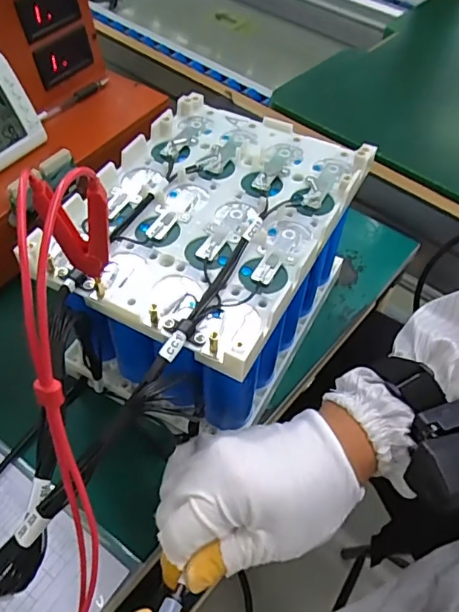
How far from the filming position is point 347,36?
3.445ft

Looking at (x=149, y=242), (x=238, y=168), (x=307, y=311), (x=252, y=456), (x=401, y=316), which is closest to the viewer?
(x=252, y=456)

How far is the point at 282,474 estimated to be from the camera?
28.0 cm

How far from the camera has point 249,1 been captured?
43.35 inches

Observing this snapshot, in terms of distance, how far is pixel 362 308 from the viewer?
0.529m

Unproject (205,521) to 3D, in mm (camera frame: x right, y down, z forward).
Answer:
(-13, 115, 274)

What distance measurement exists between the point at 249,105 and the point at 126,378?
0.428 metres

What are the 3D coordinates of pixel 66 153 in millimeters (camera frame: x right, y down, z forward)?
(-158, -147, 485)

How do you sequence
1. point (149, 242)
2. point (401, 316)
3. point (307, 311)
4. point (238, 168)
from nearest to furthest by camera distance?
point (149, 242)
point (238, 168)
point (307, 311)
point (401, 316)

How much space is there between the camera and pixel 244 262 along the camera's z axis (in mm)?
355

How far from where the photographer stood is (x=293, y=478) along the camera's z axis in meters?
0.281

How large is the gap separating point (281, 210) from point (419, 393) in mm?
157

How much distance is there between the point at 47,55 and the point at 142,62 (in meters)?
0.243

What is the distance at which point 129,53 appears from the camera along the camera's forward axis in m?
0.770

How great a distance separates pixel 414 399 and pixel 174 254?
180 millimetres

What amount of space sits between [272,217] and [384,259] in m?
0.243

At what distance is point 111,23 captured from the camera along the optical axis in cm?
85.8

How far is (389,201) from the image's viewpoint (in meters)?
0.609

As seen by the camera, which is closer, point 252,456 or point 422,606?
point 252,456

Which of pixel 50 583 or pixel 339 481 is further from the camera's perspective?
pixel 50 583

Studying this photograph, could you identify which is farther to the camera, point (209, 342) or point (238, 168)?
point (238, 168)

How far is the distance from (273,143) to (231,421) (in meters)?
0.236

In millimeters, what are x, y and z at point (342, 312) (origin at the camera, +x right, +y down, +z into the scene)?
(114, 7, 526)
